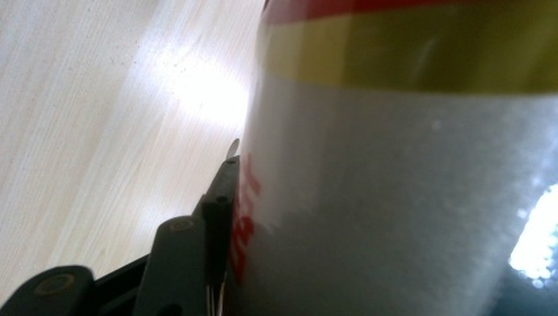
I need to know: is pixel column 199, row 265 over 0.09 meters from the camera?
No.
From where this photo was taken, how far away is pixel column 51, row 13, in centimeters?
14.5
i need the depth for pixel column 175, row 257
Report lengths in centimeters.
6.3
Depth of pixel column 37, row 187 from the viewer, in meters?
0.183
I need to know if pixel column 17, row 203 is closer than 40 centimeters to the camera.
Yes.
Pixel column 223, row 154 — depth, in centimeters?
50.5
